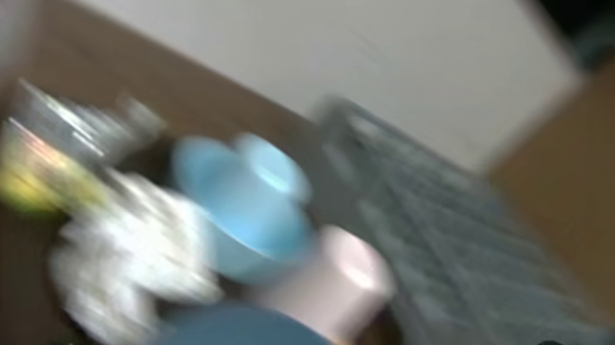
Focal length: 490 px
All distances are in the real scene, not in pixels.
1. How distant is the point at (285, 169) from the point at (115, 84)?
0.215 metres
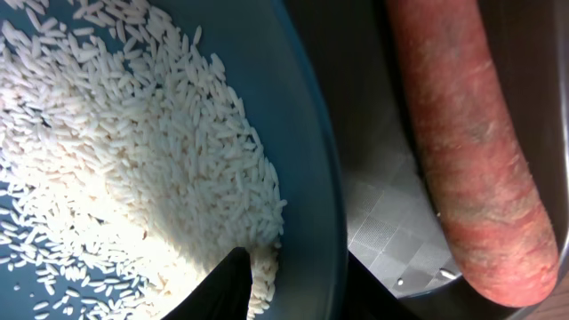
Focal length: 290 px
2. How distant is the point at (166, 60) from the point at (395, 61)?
0.071 metres
